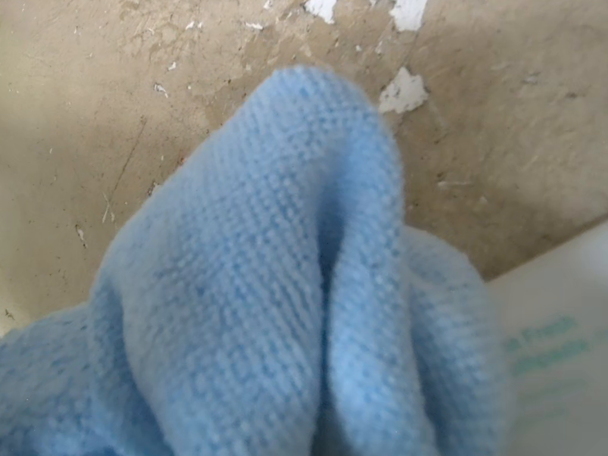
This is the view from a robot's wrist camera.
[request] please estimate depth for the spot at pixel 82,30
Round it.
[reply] 23 centimeters
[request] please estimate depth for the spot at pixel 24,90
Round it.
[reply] 26 centimeters
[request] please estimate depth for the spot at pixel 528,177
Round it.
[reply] 11 centimeters
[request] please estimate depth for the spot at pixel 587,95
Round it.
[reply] 11 centimeters
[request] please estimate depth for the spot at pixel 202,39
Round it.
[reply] 18 centimeters
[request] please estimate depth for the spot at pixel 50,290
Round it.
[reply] 22 centimeters
